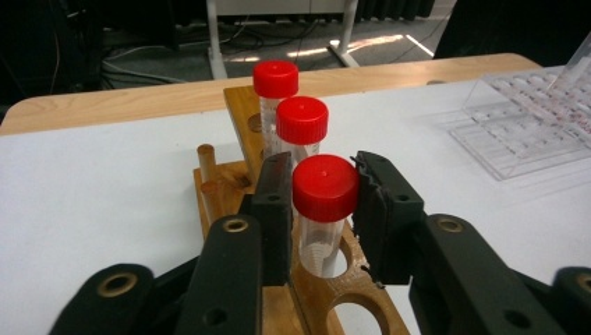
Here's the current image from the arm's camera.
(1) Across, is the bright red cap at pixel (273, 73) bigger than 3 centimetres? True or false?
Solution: False.
